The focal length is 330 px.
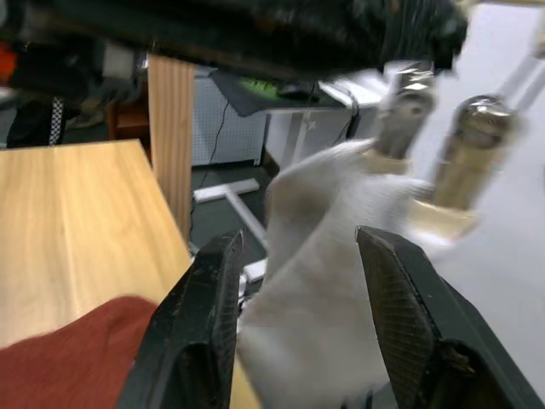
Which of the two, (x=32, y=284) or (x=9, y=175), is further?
(x=9, y=175)

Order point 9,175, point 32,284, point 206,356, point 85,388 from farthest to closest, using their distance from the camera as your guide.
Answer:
point 9,175 → point 32,284 → point 85,388 → point 206,356

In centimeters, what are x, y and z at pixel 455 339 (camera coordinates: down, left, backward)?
(2.4, -3.3, -5.8)

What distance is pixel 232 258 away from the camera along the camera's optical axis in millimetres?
83

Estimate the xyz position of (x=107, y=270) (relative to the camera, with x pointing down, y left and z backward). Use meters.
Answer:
(0.059, 0.143, -0.286)

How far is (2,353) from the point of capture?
0.212m

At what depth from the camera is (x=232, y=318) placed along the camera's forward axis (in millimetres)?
77

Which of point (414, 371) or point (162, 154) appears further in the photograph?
point (162, 154)

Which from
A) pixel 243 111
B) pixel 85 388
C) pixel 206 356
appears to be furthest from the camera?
pixel 243 111

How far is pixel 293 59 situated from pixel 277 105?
0.744m

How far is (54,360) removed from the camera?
21.5 centimetres

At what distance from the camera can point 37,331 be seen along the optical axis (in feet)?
0.767

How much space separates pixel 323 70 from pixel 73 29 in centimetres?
4.9

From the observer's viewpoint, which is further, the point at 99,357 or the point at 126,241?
the point at 126,241

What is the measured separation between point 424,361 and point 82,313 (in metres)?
0.263

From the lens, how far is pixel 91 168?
0.395 metres

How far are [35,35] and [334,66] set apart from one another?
0.057m

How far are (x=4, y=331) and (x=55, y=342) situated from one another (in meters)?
0.041

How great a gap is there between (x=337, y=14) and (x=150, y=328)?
0.067 meters

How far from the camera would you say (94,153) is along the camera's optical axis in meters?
0.418

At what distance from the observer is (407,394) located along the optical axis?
0.222 feet

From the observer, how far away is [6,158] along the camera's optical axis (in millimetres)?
381

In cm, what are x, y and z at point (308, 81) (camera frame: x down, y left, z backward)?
(-2.5, -0.7, -6.7)
